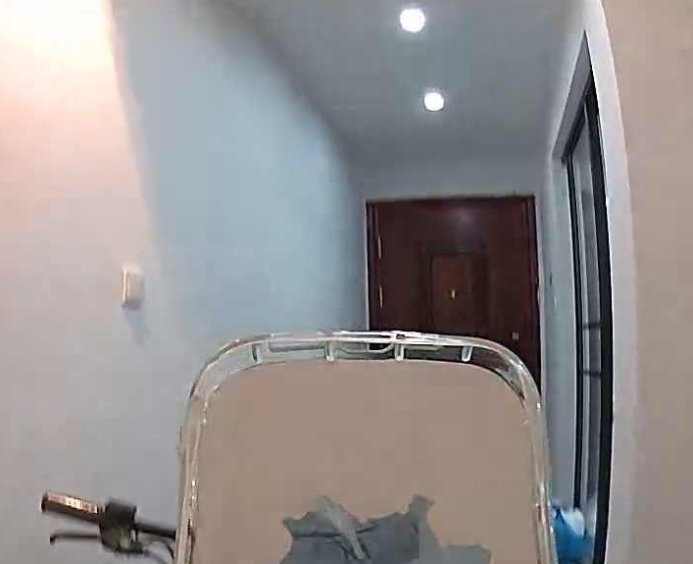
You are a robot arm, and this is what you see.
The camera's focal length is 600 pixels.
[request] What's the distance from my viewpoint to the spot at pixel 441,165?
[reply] Estimated at 4230 millimeters.
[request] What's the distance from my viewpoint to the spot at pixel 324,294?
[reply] Estimated at 3219 millimeters.
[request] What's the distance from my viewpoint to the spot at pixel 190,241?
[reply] Estimated at 1780 millimeters.
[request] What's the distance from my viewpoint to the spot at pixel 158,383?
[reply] Estimated at 1542 millimeters.
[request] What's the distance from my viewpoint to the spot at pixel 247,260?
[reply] Estimated at 2210 millimeters.
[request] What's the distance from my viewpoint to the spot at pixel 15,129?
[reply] Estimated at 1060 millimeters.
